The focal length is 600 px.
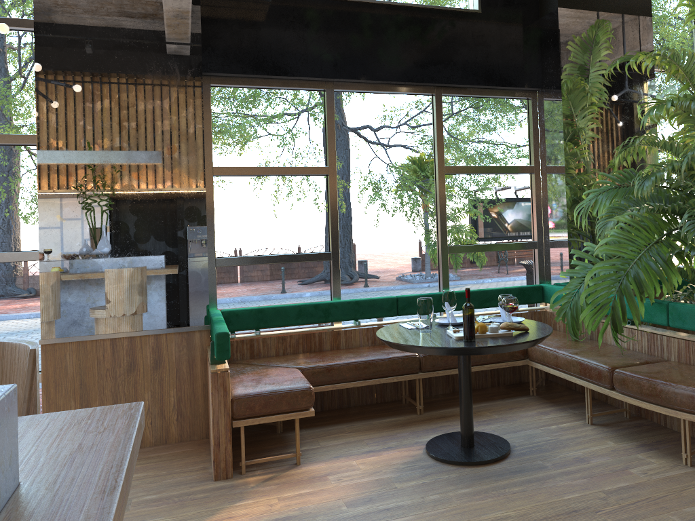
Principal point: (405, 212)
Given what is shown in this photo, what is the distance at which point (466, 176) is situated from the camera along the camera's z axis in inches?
212

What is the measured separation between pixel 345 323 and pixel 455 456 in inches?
65.6

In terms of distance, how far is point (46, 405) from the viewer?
3849mm

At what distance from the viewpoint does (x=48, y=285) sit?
12.7 feet

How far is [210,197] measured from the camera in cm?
460

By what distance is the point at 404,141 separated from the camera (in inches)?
205

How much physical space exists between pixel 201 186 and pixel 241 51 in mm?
1151

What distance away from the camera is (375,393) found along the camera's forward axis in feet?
15.9

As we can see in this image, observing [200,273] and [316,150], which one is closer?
[200,273]

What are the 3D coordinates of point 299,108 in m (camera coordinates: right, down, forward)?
(-0.86, -0.85, 4.91)

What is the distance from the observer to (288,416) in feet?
11.8

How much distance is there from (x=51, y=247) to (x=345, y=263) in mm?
2110

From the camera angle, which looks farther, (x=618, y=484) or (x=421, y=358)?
(x=421, y=358)

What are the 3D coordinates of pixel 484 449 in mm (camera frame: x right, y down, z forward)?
(494, 1458, 3705)

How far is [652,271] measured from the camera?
4.13m

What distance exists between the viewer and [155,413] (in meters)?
4.06

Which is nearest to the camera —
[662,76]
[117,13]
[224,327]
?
[224,327]

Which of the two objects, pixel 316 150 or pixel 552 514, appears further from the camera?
pixel 316 150

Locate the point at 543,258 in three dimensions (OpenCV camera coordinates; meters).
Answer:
(1.29, 0.42, 5.57)

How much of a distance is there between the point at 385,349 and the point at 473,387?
0.99 metres

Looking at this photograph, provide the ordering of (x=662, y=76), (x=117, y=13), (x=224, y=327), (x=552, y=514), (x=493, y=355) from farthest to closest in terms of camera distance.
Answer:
1. (x=662, y=76)
2. (x=493, y=355)
3. (x=117, y=13)
4. (x=224, y=327)
5. (x=552, y=514)

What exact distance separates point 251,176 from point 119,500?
159 inches

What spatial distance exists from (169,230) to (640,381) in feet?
10.5
